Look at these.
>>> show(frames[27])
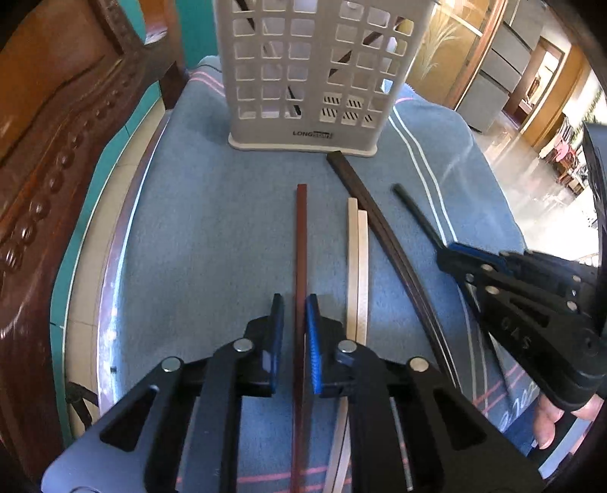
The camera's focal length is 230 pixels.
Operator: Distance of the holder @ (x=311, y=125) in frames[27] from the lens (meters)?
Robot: 0.167
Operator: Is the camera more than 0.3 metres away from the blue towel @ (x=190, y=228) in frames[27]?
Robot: No
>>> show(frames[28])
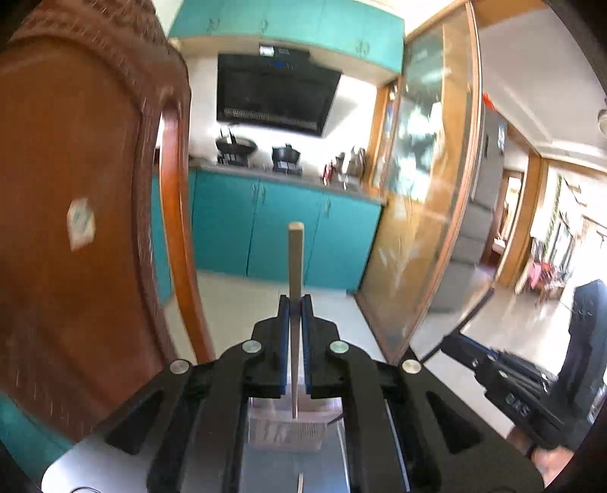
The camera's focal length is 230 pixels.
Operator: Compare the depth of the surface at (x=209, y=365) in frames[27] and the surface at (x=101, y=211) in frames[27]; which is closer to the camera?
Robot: surface at (x=209, y=365) in frames[27]
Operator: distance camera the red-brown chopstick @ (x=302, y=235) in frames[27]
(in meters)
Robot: 0.147
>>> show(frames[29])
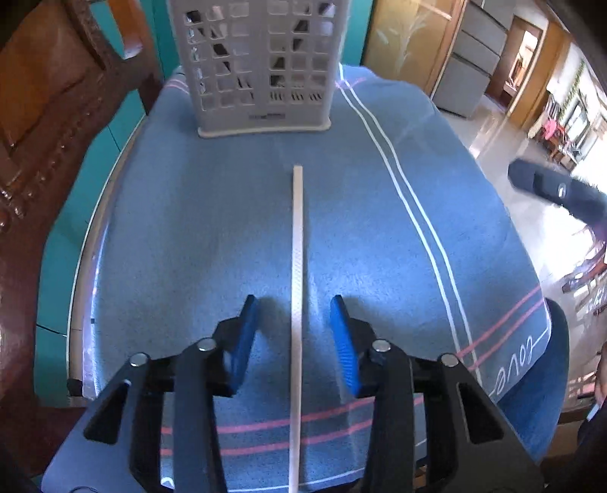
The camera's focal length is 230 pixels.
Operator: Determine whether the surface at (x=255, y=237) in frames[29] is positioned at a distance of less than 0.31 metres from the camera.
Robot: Yes
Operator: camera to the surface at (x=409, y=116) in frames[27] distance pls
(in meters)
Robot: 0.226
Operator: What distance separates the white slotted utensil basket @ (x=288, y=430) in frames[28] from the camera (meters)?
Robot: 0.266
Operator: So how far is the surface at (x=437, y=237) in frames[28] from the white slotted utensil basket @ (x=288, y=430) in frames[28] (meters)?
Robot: 1.021
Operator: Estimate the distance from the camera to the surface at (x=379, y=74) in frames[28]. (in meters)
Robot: 1.433
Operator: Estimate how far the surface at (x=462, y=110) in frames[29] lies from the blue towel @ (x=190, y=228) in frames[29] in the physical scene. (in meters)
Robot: 2.120
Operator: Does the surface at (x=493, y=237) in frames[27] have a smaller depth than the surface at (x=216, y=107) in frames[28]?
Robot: Yes
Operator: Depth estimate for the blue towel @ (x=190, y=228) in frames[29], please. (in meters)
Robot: 0.147
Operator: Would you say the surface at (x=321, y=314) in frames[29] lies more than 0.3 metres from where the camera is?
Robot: No
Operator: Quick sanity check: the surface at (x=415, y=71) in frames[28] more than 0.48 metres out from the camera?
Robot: Yes
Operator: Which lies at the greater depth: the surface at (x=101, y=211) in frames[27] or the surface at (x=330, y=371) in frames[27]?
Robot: surface at (x=101, y=211) in frames[27]
